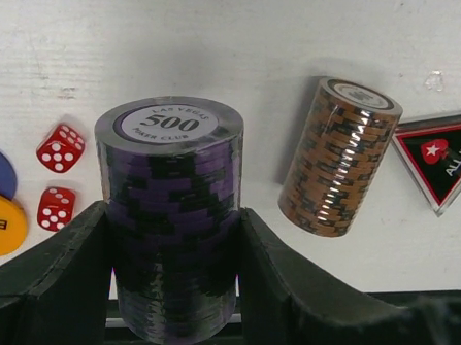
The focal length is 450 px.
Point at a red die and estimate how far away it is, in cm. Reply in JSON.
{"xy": [61, 148], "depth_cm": 21.7}
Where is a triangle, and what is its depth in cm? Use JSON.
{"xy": [443, 143], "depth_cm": 23.6}
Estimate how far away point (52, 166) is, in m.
0.220
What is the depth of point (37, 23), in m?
0.201
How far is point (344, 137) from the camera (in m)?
0.199
